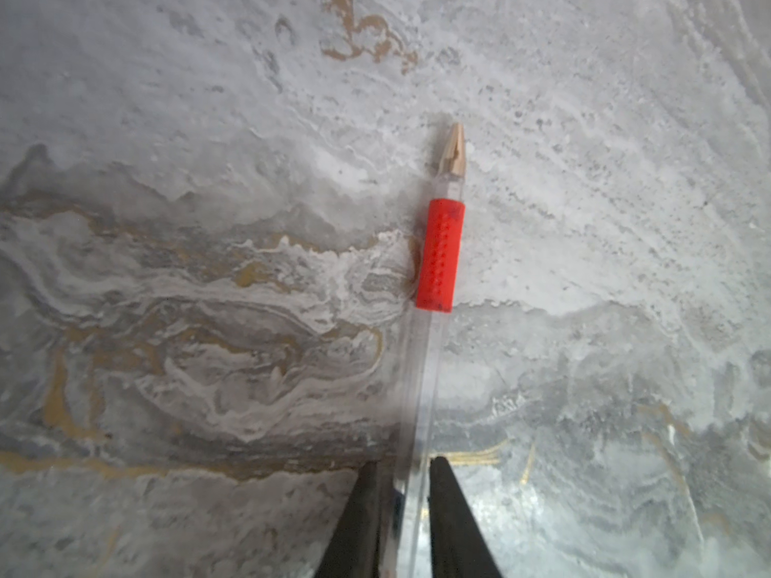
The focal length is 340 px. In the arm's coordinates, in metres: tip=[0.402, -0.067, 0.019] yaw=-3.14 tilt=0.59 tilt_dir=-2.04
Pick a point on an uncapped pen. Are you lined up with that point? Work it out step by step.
Uncapped pen: pixel (437, 254)
Spot straight below the gripper: (402, 465)
Offset right in the image: about 0.008 m
Offset up in the image: about 0.057 m
Image right, in the arm's axes = (cos(yaw), sin(yaw)) = (cos(-3.14), sin(-3.14)) = (-1.000, -0.002)
Image up, in the arm's axes = (-sin(yaw), cos(yaw)) = (0.002, -1.000)
Move = offset right * image right + offset up * image up = 0.008 * (-1.000, -0.002) + 0.057 * (0.002, -1.000) = (-0.008, -0.057) m
Target = tip + move = (0.402, -0.067) + (-0.008, -0.057) = (0.394, -0.124) m
Distance to move = sqrt((-0.008)^2 + (-0.057)^2) = 0.058 m
Lined up (within 0.02 m)? 0.058 >= 0.02, so no
